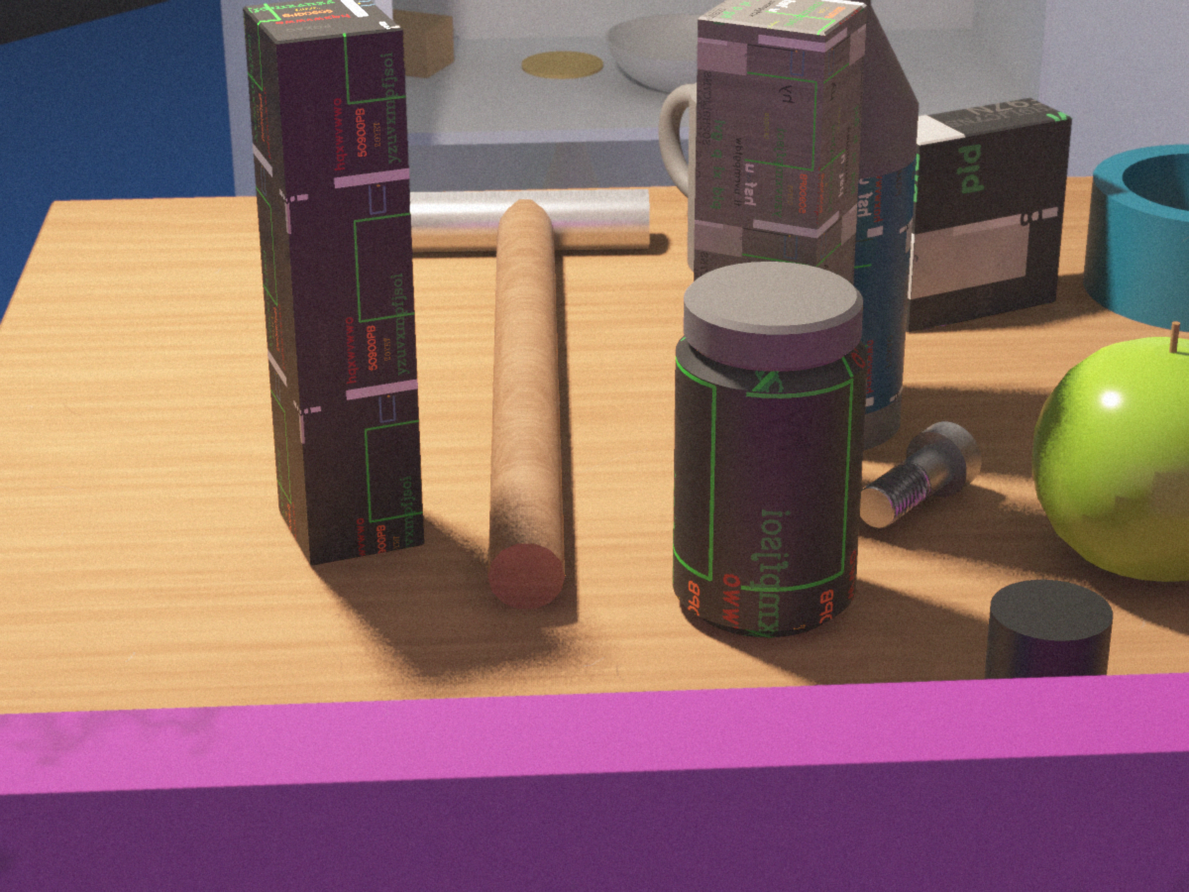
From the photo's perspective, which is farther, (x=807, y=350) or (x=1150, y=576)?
(x=1150, y=576)

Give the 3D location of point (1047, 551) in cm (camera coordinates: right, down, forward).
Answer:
(15.5, 3.6, 80.1)

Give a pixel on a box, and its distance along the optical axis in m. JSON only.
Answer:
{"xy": [337, 273], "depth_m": 0.752}

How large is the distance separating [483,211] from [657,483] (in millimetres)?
233

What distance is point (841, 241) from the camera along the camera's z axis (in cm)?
79.5

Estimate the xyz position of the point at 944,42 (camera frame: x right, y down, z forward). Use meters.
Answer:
(0.375, -0.432, 2.508)

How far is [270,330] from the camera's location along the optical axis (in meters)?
0.792

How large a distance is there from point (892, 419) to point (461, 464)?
0.531 feet

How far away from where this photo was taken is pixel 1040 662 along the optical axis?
66.7 centimetres

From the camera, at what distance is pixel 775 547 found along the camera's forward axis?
729mm

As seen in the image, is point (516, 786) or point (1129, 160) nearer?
point (516, 786)

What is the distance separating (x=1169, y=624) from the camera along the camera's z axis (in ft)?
2.483

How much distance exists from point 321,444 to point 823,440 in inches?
6.72

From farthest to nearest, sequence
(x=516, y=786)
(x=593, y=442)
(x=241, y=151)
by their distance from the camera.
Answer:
(x=241, y=151)
(x=593, y=442)
(x=516, y=786)

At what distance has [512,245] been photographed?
3.257ft

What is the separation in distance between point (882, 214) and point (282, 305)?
217mm

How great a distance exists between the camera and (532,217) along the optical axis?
1019 millimetres

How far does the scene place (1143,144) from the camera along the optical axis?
7.150ft
